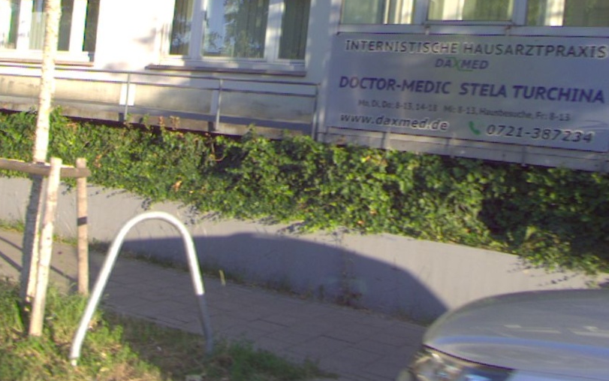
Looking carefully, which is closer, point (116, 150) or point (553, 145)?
point (553, 145)

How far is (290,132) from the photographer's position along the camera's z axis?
948cm

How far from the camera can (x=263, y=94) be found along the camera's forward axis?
389 inches

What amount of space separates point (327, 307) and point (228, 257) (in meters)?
1.34

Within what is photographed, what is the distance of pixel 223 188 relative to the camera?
8.20m

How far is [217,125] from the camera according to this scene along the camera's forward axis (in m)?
8.58

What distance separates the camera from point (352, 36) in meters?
7.72

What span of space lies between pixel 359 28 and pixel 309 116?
185cm

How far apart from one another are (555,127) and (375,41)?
197 centimetres

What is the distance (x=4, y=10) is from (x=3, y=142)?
12.6ft

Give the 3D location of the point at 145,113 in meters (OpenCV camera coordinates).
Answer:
(-2.37, -1.10, 10.85)

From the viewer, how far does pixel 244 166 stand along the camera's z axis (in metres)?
8.02

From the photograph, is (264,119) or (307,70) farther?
(307,70)

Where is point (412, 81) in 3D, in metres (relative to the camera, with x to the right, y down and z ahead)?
(1.06, -1.04, 7.37)

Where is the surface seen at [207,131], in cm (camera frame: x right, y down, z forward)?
(-115, -67, 870)

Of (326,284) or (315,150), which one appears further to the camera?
(315,150)

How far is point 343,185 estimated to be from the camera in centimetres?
743

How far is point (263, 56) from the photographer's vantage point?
10274 millimetres

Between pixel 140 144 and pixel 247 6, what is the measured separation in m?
2.66

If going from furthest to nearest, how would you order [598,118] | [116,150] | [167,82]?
[167,82] > [116,150] > [598,118]

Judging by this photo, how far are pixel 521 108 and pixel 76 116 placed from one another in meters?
5.81

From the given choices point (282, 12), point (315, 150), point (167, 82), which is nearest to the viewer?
point (315, 150)

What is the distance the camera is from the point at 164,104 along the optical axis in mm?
8951
